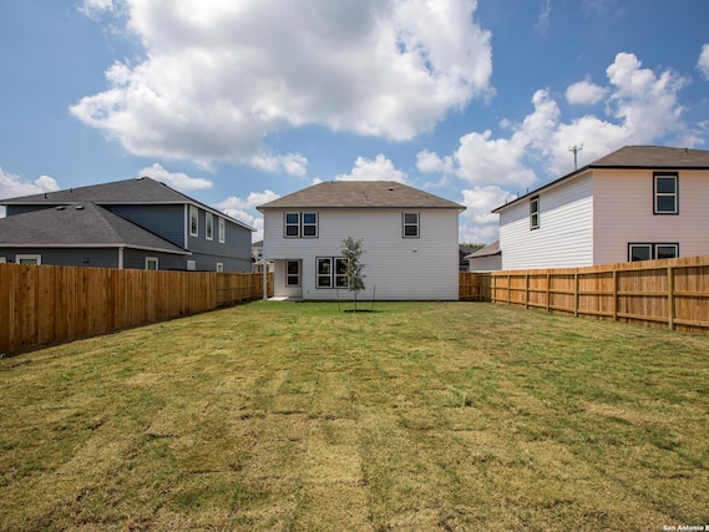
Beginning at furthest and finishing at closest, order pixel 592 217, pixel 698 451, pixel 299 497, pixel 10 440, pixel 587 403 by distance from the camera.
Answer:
pixel 592 217, pixel 587 403, pixel 10 440, pixel 698 451, pixel 299 497

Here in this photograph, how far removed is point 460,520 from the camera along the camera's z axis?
2415 millimetres

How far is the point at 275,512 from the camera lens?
2.55m

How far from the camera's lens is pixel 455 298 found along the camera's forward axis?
22.4m

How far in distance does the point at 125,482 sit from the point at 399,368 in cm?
409

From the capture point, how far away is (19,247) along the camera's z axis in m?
18.4

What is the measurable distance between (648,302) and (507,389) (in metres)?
8.21

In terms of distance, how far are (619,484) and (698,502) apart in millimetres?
444

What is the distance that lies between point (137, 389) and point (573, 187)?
17.7 m

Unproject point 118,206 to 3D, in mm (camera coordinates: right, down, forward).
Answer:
(-13623, -3470, 23078)

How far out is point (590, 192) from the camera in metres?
15.5

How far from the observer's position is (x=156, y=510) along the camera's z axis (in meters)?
2.63

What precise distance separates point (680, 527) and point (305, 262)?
2120cm

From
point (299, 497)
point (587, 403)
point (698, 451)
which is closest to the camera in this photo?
point (299, 497)

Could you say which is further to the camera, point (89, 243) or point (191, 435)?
point (89, 243)

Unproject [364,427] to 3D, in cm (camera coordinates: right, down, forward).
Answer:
(11, 164, 391)

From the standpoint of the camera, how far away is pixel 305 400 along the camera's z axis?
188 inches

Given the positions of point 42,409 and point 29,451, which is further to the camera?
point 42,409

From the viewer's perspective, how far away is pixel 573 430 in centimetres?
372

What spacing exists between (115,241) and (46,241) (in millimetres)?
3231

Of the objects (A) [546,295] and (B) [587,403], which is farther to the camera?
(A) [546,295]

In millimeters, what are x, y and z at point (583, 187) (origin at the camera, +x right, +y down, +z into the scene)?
(9717, -3318, 15921)

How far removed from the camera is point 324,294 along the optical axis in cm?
2282
